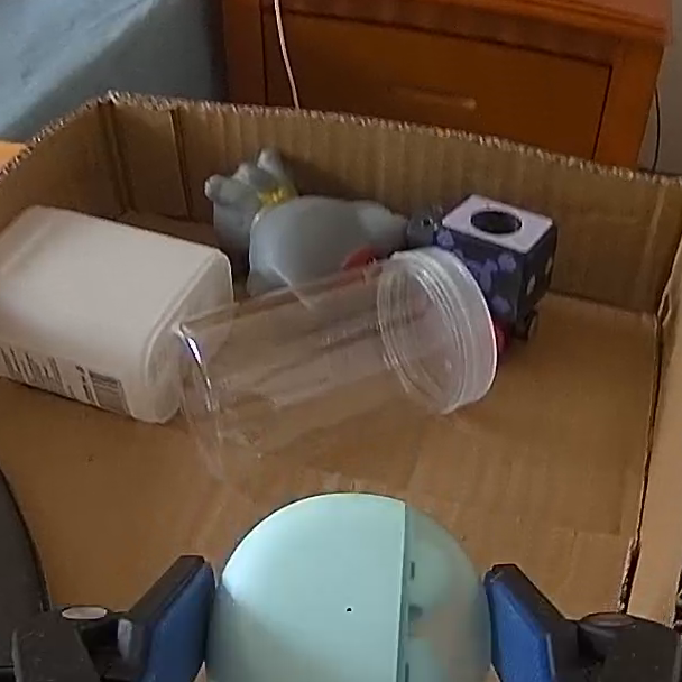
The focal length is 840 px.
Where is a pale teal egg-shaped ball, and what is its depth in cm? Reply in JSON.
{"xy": [350, 621], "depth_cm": 12.3}
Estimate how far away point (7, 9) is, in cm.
77.5
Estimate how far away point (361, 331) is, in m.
0.255
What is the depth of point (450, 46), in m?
0.806
